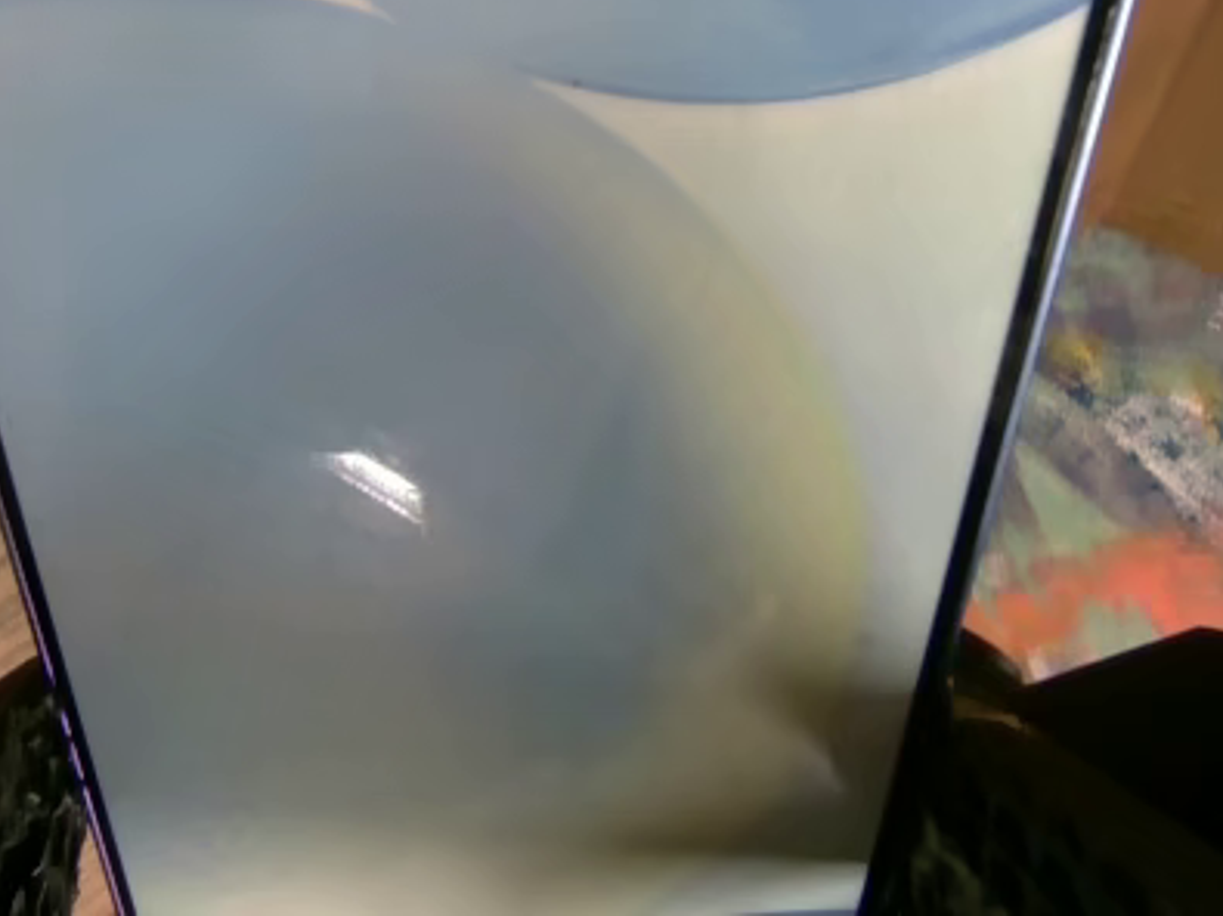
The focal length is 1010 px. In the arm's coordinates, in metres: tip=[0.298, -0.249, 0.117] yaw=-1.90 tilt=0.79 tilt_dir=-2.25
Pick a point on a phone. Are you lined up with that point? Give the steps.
Phone: pixel (496, 140)
Going straight down, the gripper lands at: (499, 717)
Error right in the picture ≈ 0.005 m
Error up in the picture ≈ 0.057 m
Picture right, in the arm's axes = (cos(yaw), sin(yaw)) = (cos(-1.90), sin(-1.90)) = (-0.323, -0.946)
Picture up, in the arm's axes = (-sin(yaw), cos(yaw)) = (0.946, -0.323)
Move = error right * picture right + error up * picture up = 0.005 * (-0.323, -0.946) + 0.057 * (0.946, -0.323) = (0.052, -0.023) m
Target = tip + move = (0.298, -0.249) + (0.052, -0.023) = (0.350, -0.272) m
Length of the move = sqrt(0.052^2 + (-0.023)^2) = 0.057 m
Lined up (within 0.02 m)? 0.057 >= 0.02, so no
